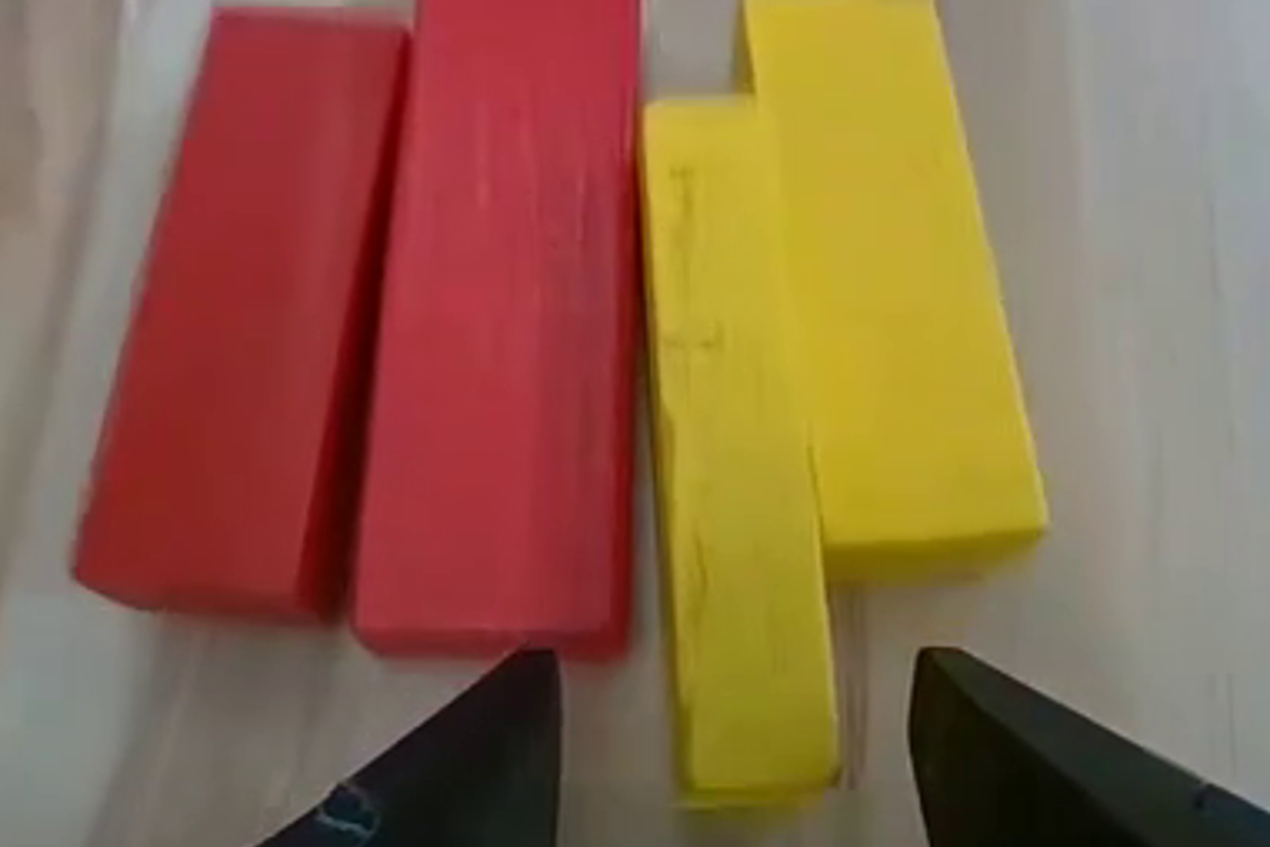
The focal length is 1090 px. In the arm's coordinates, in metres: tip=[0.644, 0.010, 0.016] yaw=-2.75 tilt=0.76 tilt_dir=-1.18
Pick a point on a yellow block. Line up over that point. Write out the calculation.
Yellow block: at (935, 505)
Where the gripper would land: (764, 701)
Error right in the picture ≈ 0.019 m
Error up in the picture ≈ 0.022 m
Picture right, in the arm's axes = (cos(yaw), sin(yaw)) = (cos(-2.75), sin(-2.75)) = (-0.924, -0.382)
Picture up, in the arm's axes = (-sin(yaw), cos(yaw)) = (0.382, -0.924)
Move = error right * picture right + error up * picture up = 0.019 * (-0.924, -0.382) + 0.022 * (0.382, -0.924) = (-0.009, -0.028) m
Target = tip + move = (0.644, 0.010) + (-0.009, -0.028) = (0.635, -0.018) m
Distance to move = sqrt((-0.009)^2 + (-0.028)^2) = 0.029 m
Lined up before moving (within 0.02 m)? 0.029 >= 0.02, so no
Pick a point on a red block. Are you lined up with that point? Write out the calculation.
Red block: at (215, 531)
Where the gripper would land: (764, 701)
Error right in the picture ≈ -0.058 m
Error up in the picture ≈ 0.019 m
Picture right, in the arm's axes = (cos(yaw), sin(yaw)) = (cos(-2.75), sin(-2.75)) = (-0.924, -0.382)
Picture up, in the arm's axes = (-sin(yaw), cos(yaw)) = (0.382, -0.924)
Move = error right * picture right + error up * picture up = -0.058 * (-0.924, -0.382) + 0.019 * (0.382, -0.924) = (0.061, 0.005) m
Target = tip + move = (0.644, 0.010) + (0.061, 0.005) = (0.705, 0.015) m
Distance to move = sqrt(0.061^2 + 0.005^2) = 0.061 m
Lined up (within 0.02 m)? 0.061 >= 0.02, so no
